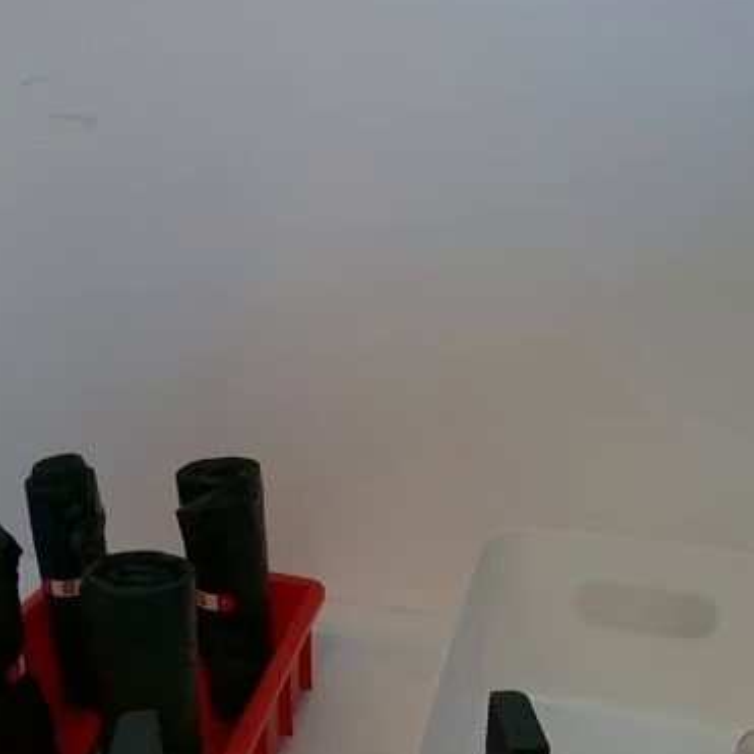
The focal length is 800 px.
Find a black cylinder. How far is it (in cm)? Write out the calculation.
Pixel: (139, 592)
Edge pixels: (100, 702), (197, 697)
Size in pixels = sqrt((197 - 100)^2 + (702 - 697)^2) = 97 px
True size ≈ 4.2 cm
Depth = focal length * true size / size in pixels = 800 * 4.2 / 97 = 34.6 cm
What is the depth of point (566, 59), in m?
0.449
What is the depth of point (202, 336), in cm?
58.1
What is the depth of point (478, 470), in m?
0.559
